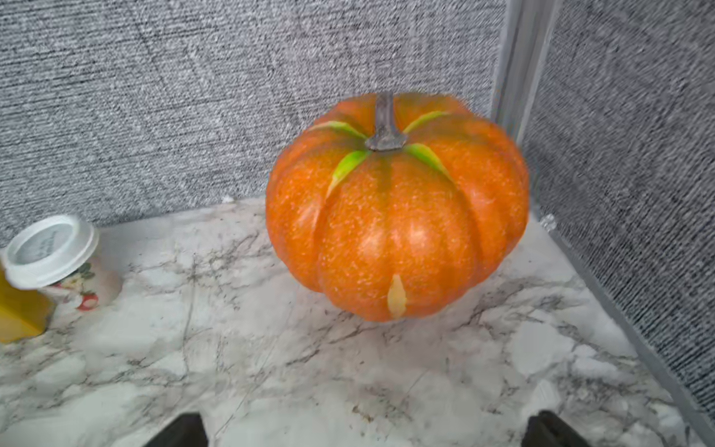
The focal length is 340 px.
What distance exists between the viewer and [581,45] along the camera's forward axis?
0.341m

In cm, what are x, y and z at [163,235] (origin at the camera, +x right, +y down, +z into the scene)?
(-23.6, 1.5, 41.9)

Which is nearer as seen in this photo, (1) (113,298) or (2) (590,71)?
(2) (590,71)

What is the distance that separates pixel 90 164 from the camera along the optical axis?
39.5 centimetres

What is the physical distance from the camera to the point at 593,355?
0.275 m

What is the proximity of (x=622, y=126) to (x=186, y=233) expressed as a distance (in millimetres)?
473

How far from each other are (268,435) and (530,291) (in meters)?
0.261

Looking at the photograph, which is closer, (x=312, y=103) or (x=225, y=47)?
(x=225, y=47)

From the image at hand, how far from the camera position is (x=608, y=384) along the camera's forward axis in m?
0.259

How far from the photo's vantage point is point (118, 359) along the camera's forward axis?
32.0cm

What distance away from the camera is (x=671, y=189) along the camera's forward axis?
0.276m

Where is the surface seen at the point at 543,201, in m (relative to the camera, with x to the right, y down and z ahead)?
(0.245, -0.026, 0.444)

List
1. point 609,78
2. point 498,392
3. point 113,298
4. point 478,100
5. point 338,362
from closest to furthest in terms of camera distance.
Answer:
point 498,392 → point 338,362 → point 609,78 → point 113,298 → point 478,100

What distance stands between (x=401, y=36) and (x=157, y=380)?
1.272 ft

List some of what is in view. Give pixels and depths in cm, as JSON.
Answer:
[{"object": "orange pumpkin", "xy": [396, 210], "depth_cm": 22.4}, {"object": "white-lidded cup", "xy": [54, 263], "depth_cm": 30.0}]

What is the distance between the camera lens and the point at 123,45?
331 millimetres

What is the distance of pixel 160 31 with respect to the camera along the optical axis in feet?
1.078

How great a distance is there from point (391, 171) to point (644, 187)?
240 mm
